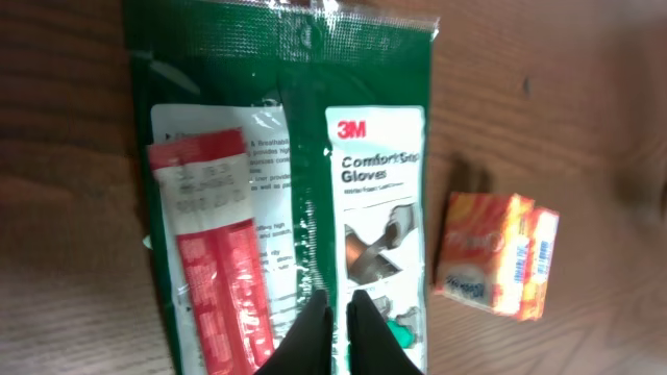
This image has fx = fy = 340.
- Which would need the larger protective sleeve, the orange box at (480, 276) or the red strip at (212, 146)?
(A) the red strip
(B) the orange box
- (B) the orange box
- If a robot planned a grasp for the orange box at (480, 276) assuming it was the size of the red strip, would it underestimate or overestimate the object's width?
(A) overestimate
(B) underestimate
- (B) underestimate
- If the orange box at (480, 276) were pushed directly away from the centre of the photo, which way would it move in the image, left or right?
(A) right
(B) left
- (A) right
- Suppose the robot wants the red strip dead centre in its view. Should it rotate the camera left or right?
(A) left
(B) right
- (A) left
